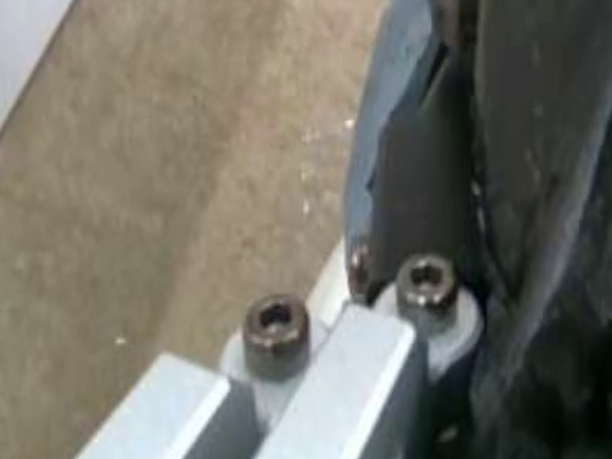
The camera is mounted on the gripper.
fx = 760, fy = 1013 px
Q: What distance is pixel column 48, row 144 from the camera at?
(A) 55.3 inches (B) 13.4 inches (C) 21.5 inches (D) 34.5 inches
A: C
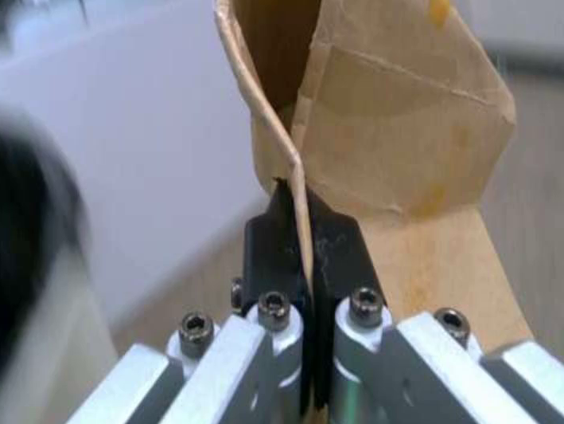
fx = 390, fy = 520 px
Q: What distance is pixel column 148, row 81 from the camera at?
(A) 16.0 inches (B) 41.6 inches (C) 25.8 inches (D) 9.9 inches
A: C
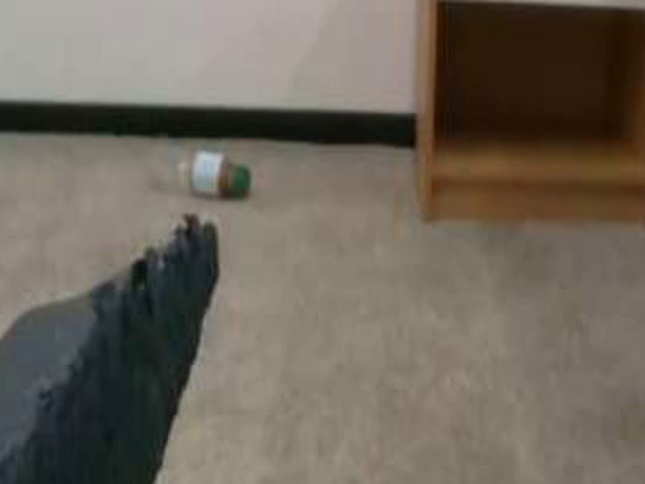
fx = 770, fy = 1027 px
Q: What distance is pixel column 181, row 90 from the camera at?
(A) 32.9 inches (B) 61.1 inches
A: B
